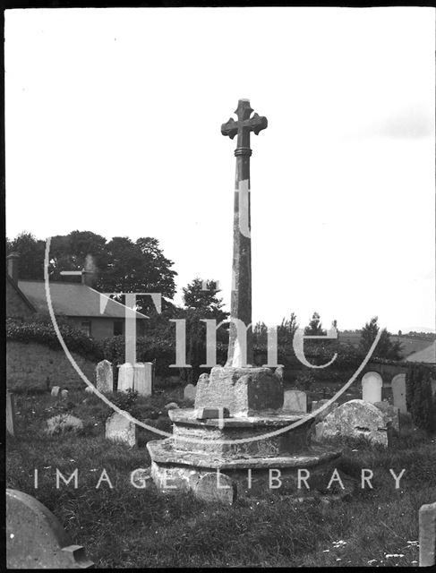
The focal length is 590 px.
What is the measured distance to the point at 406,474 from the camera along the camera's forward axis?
303 inches

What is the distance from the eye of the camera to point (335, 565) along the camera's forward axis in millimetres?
4664

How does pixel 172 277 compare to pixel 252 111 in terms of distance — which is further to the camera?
pixel 172 277

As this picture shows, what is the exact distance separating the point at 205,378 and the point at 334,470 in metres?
1.88

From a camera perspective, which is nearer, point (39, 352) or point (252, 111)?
point (252, 111)

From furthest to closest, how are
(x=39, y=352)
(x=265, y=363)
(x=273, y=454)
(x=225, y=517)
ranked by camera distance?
(x=265, y=363) > (x=39, y=352) > (x=273, y=454) > (x=225, y=517)

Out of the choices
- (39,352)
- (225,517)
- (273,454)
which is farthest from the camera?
(39,352)

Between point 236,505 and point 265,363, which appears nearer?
point 236,505

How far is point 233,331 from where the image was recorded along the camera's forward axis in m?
7.33

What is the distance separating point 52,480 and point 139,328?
909 inches

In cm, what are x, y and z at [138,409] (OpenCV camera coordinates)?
(-171, 264, 1273)

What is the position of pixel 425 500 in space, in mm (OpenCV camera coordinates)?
(2187, 2257, 6258)

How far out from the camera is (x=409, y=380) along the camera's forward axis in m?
13.0

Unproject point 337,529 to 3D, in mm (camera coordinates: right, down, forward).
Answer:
(1098, 2241, 5480)

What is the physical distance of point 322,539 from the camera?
5.31 meters

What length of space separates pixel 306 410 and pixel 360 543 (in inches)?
331

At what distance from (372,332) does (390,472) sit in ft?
80.1

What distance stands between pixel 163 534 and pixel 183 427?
1.85 m

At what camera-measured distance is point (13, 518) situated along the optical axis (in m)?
3.45

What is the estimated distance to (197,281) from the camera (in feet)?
81.3

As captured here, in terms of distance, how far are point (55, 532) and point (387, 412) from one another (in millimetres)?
9256

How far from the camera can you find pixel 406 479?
7477 millimetres

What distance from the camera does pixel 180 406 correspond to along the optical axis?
14328 mm
